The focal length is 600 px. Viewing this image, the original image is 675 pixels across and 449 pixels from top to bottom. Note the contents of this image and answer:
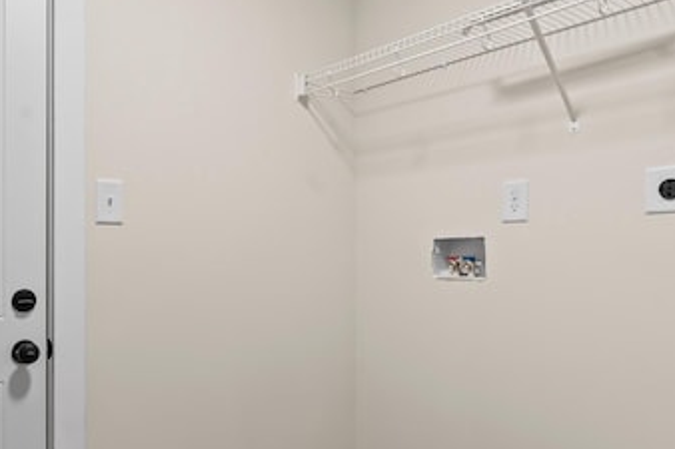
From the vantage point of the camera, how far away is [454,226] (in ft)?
6.55

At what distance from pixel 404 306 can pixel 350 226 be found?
1.25ft

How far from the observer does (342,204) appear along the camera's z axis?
2.29m

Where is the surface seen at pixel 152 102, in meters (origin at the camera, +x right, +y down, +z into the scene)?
(-0.55, -0.35, 1.75)

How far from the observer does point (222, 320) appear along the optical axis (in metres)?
1.88

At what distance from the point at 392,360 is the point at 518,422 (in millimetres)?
501

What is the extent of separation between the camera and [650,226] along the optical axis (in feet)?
5.21

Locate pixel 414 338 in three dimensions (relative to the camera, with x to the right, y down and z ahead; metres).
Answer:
(0.26, 0.40, 2.10)

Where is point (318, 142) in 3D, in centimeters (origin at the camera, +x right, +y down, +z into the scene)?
(-8, -29, 222)

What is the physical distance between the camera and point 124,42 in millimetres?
1694

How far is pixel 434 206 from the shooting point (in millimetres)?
2060

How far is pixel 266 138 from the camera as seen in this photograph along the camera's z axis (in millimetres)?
2054

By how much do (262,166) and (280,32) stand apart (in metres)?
0.47

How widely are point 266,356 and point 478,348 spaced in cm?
69

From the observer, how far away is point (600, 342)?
5.45ft

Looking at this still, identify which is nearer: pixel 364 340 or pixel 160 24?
pixel 160 24

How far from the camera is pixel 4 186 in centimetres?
144

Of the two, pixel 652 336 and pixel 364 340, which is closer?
pixel 652 336

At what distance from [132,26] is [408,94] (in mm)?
941

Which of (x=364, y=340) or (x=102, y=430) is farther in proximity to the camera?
(x=364, y=340)

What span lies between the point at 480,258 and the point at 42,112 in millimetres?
1337
